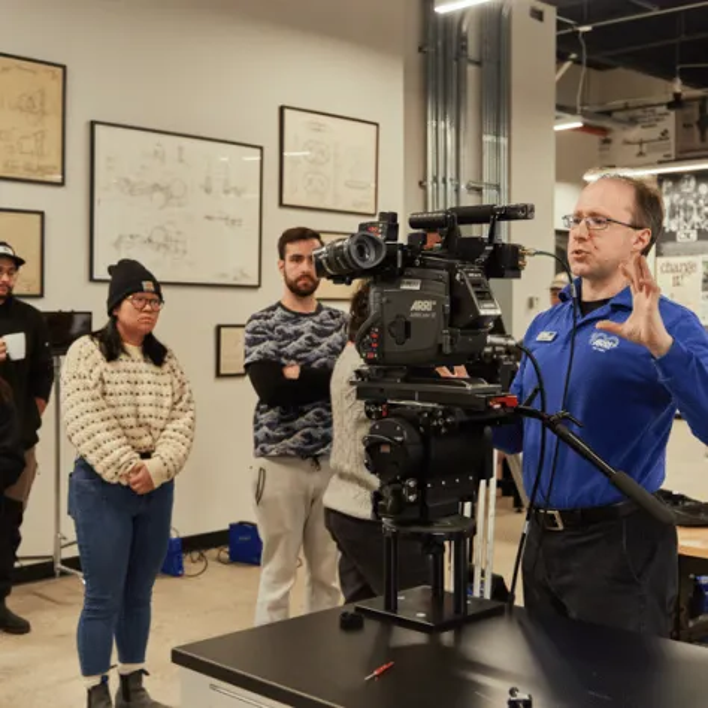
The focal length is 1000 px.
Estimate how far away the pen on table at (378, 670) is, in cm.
149.6
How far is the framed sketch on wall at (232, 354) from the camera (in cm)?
585.9
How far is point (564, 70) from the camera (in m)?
10.547
